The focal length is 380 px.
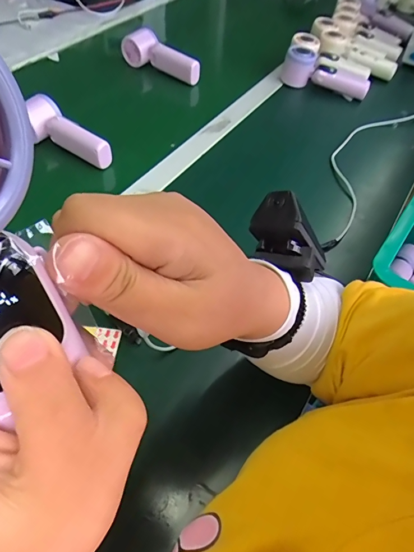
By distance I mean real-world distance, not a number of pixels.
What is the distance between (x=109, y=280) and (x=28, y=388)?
0.04 m

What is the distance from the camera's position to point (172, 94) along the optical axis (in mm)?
788

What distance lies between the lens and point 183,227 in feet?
0.46

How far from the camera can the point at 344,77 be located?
70.4cm

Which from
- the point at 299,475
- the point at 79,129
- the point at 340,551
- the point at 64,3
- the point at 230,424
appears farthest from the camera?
the point at 64,3

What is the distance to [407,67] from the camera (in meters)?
0.84

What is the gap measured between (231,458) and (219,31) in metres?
1.45

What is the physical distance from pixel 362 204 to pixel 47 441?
1.751 feet

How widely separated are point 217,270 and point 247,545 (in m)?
0.17

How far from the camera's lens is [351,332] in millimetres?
273

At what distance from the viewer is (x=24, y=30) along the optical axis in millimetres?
819

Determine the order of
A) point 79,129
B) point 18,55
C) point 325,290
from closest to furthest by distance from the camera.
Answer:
point 325,290 < point 79,129 < point 18,55

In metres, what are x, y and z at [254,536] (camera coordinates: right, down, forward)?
(0.027, 0.148, 0.214)

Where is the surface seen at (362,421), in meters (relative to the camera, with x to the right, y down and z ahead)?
(0.096, 0.090, 0.233)

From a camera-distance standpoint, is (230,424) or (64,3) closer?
(230,424)

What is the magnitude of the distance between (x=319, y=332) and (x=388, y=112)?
2.378 feet

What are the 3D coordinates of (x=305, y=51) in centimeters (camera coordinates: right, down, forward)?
(19.1, -43.6, 73.1)

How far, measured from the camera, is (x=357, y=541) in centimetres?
18.1

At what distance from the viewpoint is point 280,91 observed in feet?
2.52

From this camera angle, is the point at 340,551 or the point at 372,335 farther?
the point at 372,335

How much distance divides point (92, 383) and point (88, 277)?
3.5 centimetres

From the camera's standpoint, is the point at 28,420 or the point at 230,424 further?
the point at 230,424

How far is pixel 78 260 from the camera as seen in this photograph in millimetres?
122
